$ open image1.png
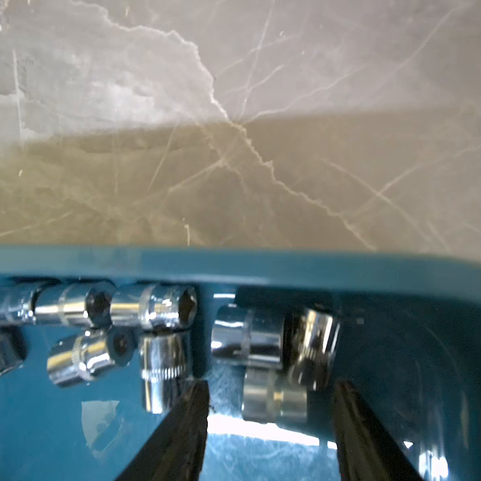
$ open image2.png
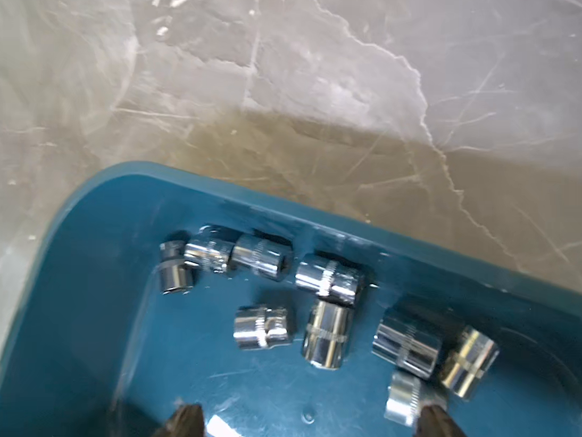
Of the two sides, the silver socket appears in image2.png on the right.
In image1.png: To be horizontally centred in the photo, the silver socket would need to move right.
